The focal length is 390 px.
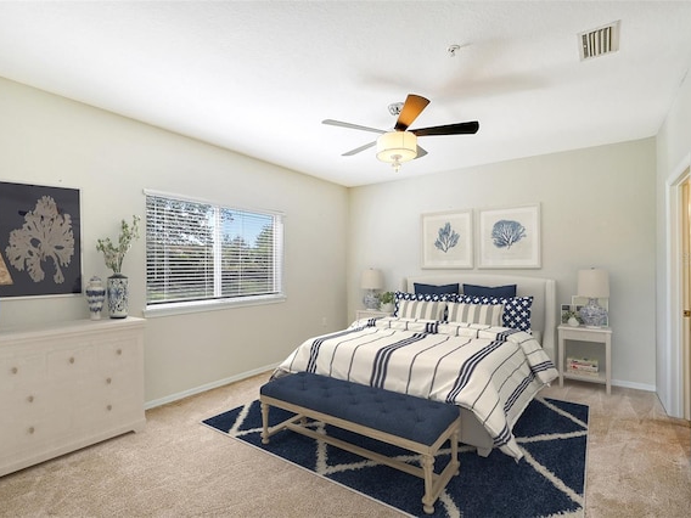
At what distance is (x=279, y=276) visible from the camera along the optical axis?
495 cm

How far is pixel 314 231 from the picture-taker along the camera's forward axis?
5.46 m

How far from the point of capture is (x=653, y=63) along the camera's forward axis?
2.52m

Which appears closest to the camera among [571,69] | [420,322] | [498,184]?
[571,69]

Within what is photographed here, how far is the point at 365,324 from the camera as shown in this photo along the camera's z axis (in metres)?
4.10

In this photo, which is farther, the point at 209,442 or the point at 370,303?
the point at 370,303

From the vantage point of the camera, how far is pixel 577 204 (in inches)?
171

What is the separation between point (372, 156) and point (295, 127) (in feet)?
3.90

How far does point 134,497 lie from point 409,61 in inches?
120

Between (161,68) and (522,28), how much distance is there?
218cm

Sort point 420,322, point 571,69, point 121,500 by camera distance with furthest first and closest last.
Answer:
1. point 420,322
2. point 571,69
3. point 121,500

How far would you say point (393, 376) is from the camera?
280 centimetres

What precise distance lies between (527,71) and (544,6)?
26.7 inches

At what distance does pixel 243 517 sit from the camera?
201 centimetres

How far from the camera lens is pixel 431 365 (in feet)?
8.97

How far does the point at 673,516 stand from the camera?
202 centimetres

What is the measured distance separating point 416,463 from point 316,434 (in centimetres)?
71

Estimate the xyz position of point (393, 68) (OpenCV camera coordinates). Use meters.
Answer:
(0.31, -1.23, 2.53)

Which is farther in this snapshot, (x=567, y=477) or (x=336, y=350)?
(x=336, y=350)

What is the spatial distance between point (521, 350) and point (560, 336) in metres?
0.93

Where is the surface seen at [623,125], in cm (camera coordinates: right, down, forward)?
(254, -122, 362)

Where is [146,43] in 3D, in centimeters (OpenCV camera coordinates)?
(-114, -124, 222)

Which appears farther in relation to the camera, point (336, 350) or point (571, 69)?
point (336, 350)
